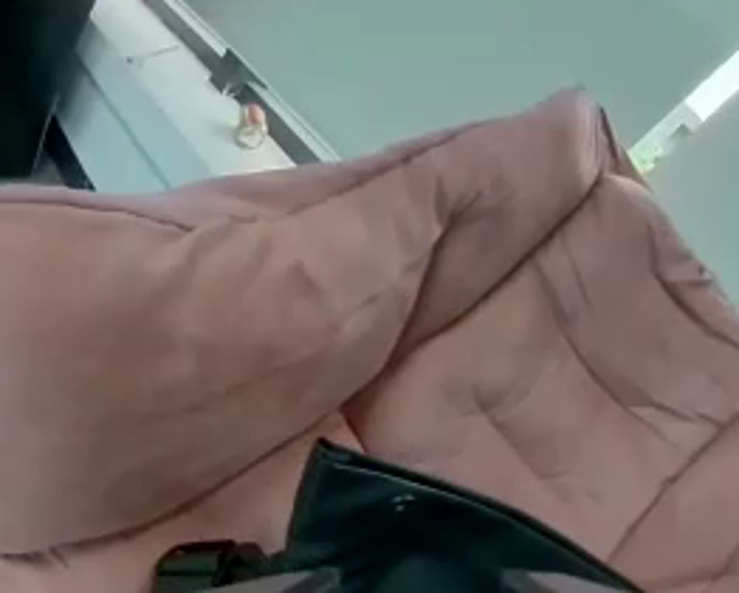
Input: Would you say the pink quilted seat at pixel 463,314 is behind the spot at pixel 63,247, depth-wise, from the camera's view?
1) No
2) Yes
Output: 2)
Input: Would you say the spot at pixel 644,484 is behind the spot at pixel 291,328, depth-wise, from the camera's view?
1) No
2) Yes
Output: 2)
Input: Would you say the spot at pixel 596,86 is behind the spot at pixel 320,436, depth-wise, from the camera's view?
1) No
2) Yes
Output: 2)
